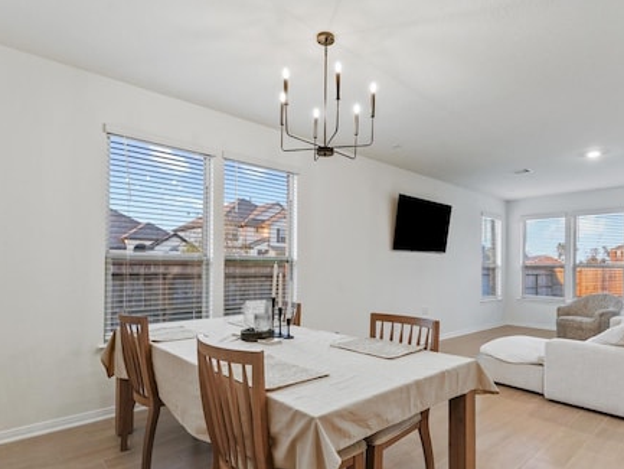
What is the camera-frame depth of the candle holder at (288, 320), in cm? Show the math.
Edges: (290, 301), (286, 339)
Real size across the line of sight ≈ 23.7 cm
Apparent size = √((290 − 286)² + (339 − 301)²) = 38 px
Focal length ≈ 390 px
Distance from the camera = focal length × real size ÷ apparent size = 390 × 23.7 ÷ 38 = 243.2 cm
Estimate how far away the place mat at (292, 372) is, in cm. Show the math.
Edges: (264, 374), (327, 374)
Real size across the line of sight ≈ 25.5 cm
Apparent size = 327 − 264 = 63 px
Distance from the camera = focal length × real size ÷ apparent size = 390 × 25.5 ÷ 63 = 157.9 cm
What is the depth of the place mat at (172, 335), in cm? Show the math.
Edges: (149, 336), (195, 332)
Real size across the line of sight ≈ 27.7 cm
Apparent size = √((195 − 149)² + (336 − 332)²) = 46 px
Distance from the camera = focal length × real size ÷ apparent size = 390 × 27.7 ÷ 46 = 234.8 cm
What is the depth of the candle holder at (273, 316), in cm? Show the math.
Edges: (274, 296), (273, 335)
Real size across the line of sight ≈ 24.1 cm
Apparent size = √((274 − 273)² + (335 − 296)²) = 39 px
Distance from the camera = focal length × real size ÷ apparent size = 390 × 24.1 ÷ 39 = 241.0 cm
